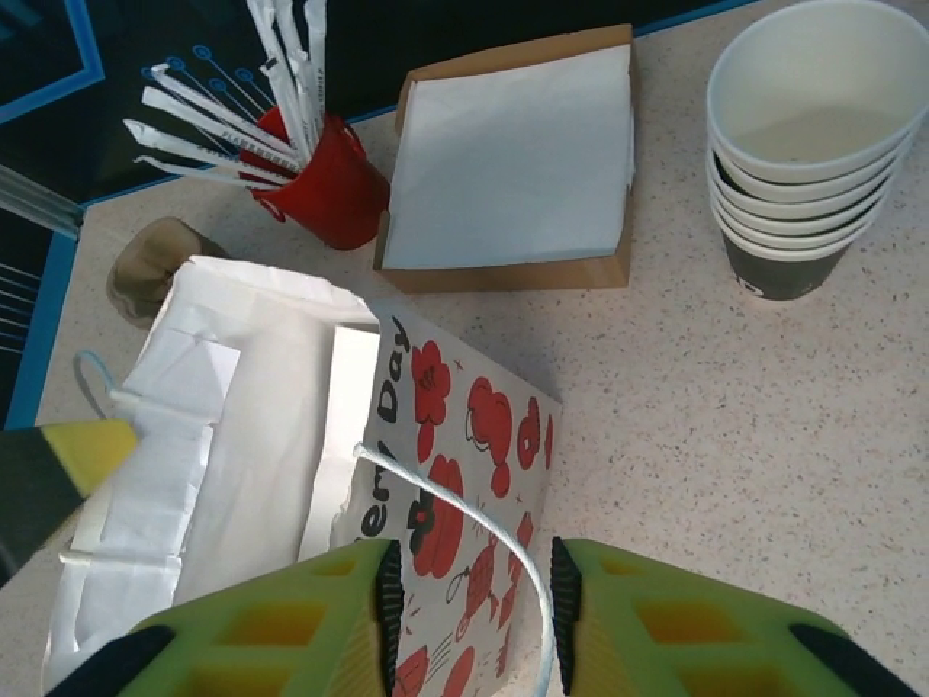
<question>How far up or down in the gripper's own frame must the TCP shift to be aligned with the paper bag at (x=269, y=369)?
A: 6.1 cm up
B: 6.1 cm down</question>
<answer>B</answer>
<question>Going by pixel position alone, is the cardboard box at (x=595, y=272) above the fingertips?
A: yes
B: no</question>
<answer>A</answer>
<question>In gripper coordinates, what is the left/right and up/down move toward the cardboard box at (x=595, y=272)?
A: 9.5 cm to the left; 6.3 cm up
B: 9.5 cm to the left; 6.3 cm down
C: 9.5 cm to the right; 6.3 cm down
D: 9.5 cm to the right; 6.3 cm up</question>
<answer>C</answer>
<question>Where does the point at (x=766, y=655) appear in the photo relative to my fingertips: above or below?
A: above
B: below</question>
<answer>B</answer>
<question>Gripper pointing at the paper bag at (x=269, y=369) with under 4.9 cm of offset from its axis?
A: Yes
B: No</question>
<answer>B</answer>
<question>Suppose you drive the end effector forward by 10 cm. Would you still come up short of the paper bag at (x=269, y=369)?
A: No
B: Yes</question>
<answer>B</answer>
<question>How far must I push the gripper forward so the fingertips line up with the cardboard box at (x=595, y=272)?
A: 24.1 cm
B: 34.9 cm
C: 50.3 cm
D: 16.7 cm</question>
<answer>B</answer>
